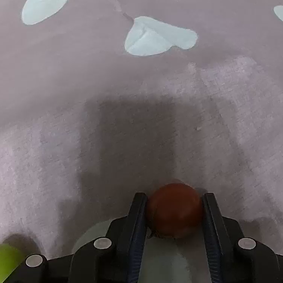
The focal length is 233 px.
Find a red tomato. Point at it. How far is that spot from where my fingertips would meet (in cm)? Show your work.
Where the fingertips would meet: at (175, 200), depth ~ 13.1 cm
Red tomato: at (176, 214), depth ~ 10.3 cm
Forward = object depth - fingertip depth = 10.3 - 13.1 = -2.8 cm
Right of the fingertips ~ 0.1 cm
Down from the fingertips ~ 0.0 cm
Distance = sqrt(forward**2 + right**2 + down**2) = sqrt((-2.8)**2 + 0.1**2 + 0.0**2) = 2.8 cm
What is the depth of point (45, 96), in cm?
16.1
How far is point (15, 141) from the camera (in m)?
0.112
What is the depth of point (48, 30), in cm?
20.7
